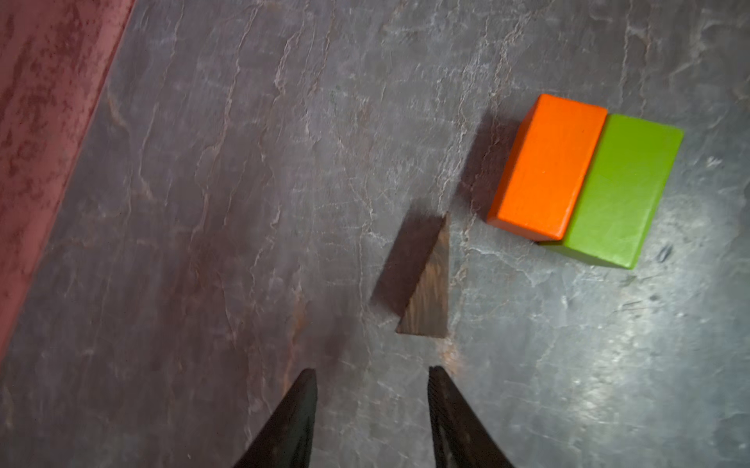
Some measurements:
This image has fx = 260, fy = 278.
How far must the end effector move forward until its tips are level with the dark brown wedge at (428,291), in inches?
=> 1.7
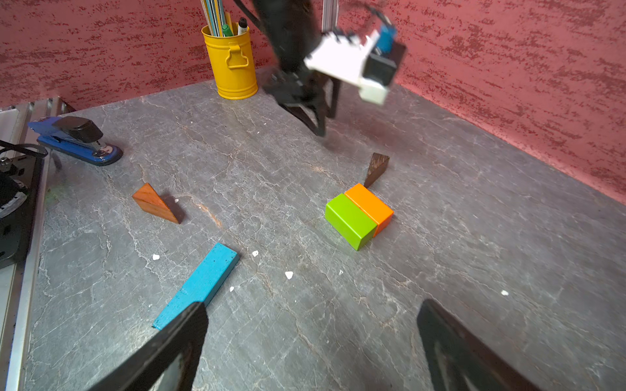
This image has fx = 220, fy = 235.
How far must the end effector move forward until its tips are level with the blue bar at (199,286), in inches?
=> 3.9
